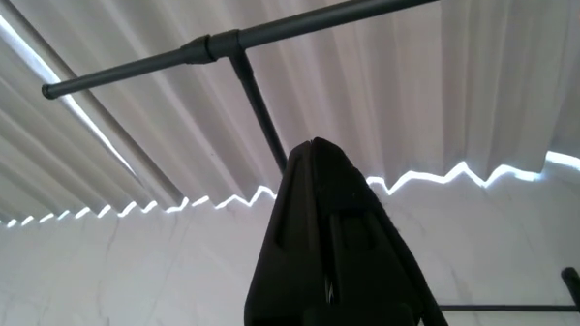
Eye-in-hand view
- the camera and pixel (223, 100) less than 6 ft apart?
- yes
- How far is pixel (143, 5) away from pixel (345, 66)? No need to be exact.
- approximately 2 ft
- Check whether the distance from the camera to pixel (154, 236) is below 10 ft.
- yes
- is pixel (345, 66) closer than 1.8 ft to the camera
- no
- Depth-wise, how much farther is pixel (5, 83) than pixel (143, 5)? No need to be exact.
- approximately 1 ft
